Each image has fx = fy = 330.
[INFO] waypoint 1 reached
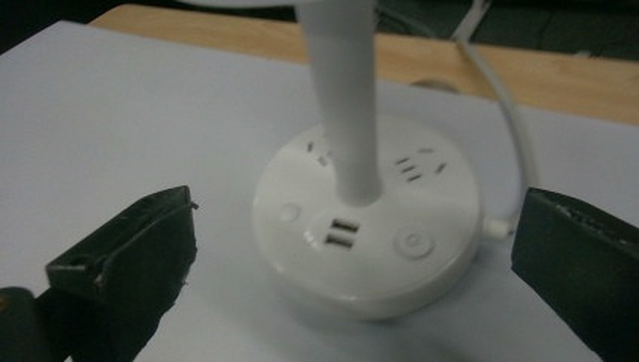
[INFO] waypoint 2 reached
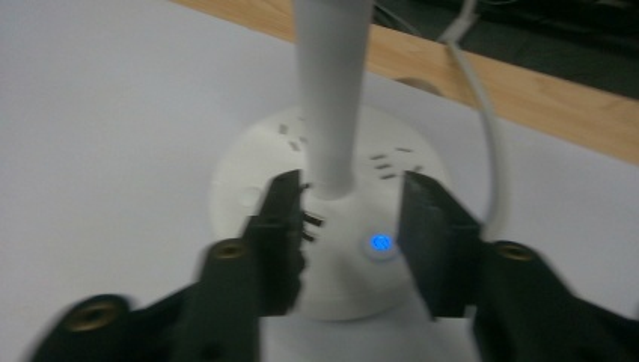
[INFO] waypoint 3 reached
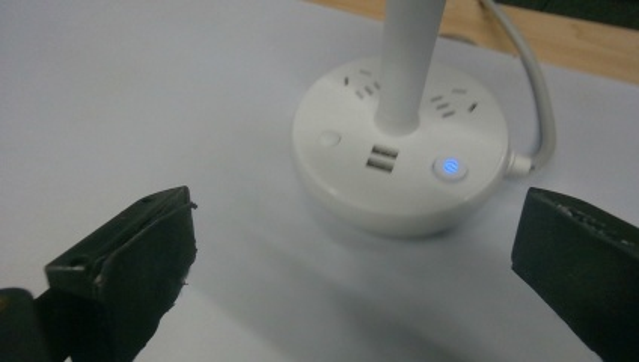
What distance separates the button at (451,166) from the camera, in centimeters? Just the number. 16.1
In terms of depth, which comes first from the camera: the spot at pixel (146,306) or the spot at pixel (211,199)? spot at pixel (146,306)
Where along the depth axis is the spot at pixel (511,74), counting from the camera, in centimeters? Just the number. 23.5
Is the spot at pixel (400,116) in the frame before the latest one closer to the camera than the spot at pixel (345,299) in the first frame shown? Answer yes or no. no
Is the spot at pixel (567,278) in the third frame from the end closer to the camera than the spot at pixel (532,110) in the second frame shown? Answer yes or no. yes
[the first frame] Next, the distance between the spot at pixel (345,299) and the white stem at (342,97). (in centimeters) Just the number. 8.3
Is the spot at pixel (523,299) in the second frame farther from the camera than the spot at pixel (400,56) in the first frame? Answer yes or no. no
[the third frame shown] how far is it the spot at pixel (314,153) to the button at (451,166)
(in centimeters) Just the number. 6.9
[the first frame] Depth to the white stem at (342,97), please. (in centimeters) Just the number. 11.4
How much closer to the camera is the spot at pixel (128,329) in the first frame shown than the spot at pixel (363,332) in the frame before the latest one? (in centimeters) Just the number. 8.6
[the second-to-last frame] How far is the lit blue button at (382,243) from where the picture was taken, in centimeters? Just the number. 13.8
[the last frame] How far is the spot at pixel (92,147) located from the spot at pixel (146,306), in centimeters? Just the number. 21.1
